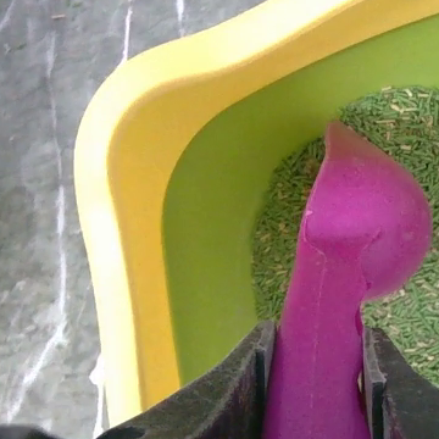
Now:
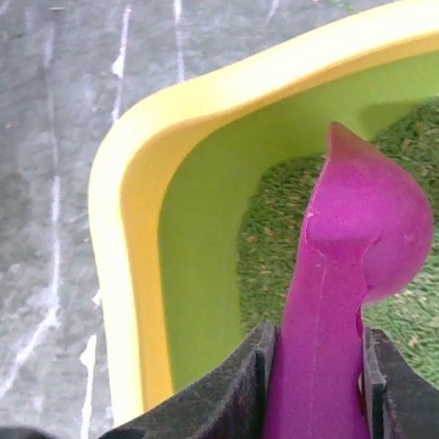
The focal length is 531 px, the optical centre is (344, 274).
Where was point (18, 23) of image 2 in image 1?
[20, 35]
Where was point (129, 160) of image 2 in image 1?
[117, 125]
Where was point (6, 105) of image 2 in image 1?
[9, 118]
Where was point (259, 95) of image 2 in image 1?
[263, 48]
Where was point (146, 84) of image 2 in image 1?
hidden
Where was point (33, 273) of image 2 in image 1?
[39, 289]
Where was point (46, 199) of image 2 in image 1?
[51, 211]
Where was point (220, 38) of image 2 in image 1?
hidden
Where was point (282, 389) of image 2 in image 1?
on the gripper
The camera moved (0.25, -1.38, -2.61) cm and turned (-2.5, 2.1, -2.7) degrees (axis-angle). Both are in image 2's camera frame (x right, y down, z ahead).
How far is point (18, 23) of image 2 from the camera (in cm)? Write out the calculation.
In image 1: (20, 35)
Lens distortion: too large to triangulate
Depth by eye ~ 37.4 cm
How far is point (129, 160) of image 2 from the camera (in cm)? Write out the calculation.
In image 1: (117, 125)
Lens distortion: small
With the camera's turn undone = (117, 125) rotated by (2.5, -2.1, 2.7) degrees = (98, 86)
Disparity in y = 86 - 160 = -74 px
Pixels from centre = 86 - 274 = -188 px
Depth = (focal length * move down - pixels from centre * move ahead) / disparity = (531 * (-1.38) - (-188) * (-2.61)) / (-74) = (-732.78 - 490.68) / (-74) = -1223.46 / (-74) = 16.5 cm
